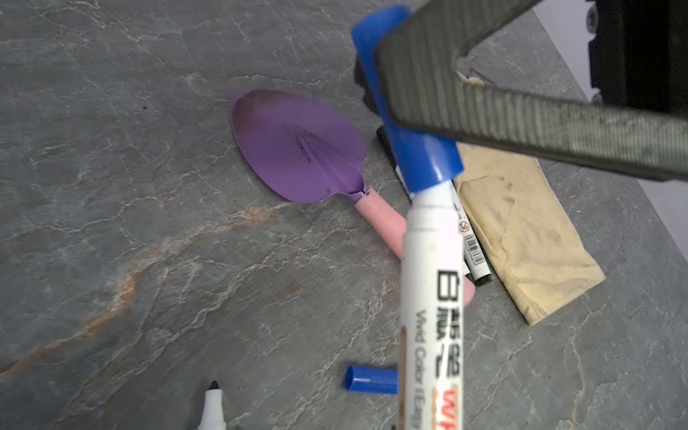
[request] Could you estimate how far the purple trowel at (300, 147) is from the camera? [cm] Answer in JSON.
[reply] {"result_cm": 26.0}
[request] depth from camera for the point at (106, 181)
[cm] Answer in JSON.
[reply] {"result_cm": 23.4}
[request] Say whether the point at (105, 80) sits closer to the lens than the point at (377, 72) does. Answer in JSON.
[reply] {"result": false}
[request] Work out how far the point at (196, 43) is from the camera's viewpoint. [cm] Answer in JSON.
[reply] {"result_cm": 30.2}
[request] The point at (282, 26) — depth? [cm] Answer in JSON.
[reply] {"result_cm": 34.3}
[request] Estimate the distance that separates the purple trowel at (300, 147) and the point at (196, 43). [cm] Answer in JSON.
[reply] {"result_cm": 11.0}
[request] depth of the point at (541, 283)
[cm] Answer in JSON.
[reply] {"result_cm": 30.0}
